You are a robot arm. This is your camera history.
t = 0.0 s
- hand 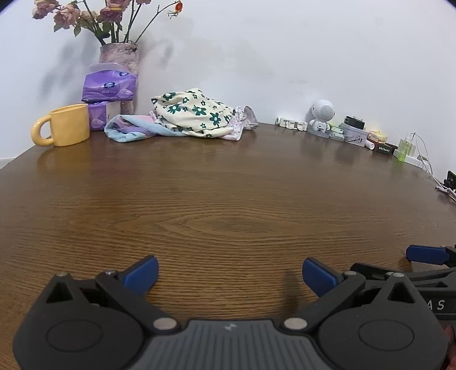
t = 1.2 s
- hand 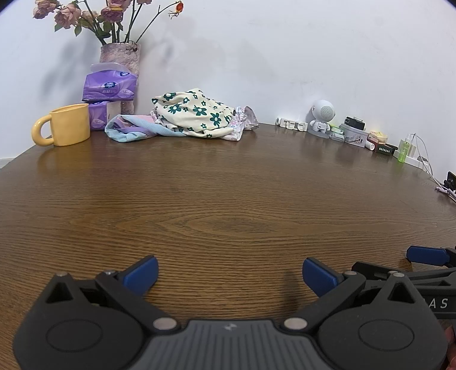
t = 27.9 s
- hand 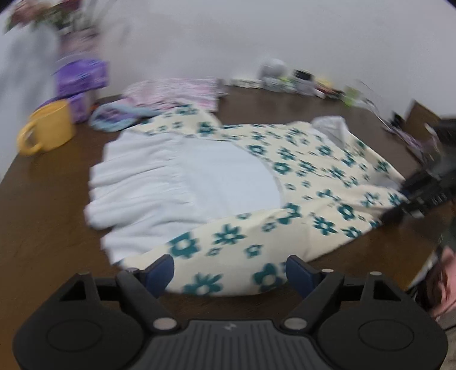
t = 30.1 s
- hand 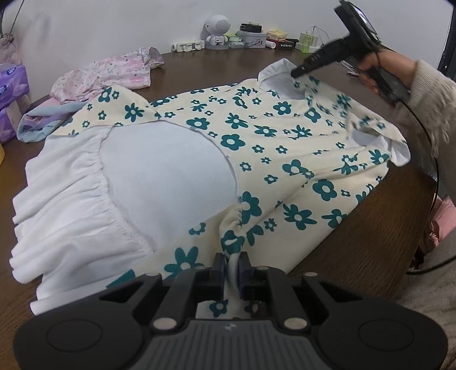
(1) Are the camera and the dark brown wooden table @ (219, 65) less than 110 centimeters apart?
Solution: Yes.
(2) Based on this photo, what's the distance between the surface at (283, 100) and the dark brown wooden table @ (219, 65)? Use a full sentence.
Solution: A string stretched from the surface at (283, 100) to the dark brown wooden table @ (219, 65) would measure 26.1 centimeters.
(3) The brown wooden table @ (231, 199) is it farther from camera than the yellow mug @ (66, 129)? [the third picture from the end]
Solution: No.
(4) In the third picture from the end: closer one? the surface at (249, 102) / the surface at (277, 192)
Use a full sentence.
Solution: Checking the surface at (249, 102) against the surface at (277, 192), the one with less depth is the surface at (277, 192).
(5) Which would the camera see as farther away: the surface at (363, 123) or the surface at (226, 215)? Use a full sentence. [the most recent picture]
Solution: Between the surface at (363, 123) and the surface at (226, 215), the more distant from the lens is the surface at (363, 123).
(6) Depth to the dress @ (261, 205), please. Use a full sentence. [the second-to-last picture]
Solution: The estimated depth of the dress @ (261, 205) from the camera is 27.2 centimeters.
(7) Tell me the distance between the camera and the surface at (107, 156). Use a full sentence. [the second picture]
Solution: The scene depth at the surface at (107, 156) is 33.6 centimeters.
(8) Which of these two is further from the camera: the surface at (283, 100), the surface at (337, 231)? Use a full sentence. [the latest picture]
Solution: From the camera's viewpoint, the farther of the surface at (283, 100) and the surface at (337, 231) is the surface at (283, 100).
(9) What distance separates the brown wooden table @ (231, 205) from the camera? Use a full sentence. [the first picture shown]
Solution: The camera's distance to the brown wooden table @ (231, 205) comes out to 24.5 centimeters.
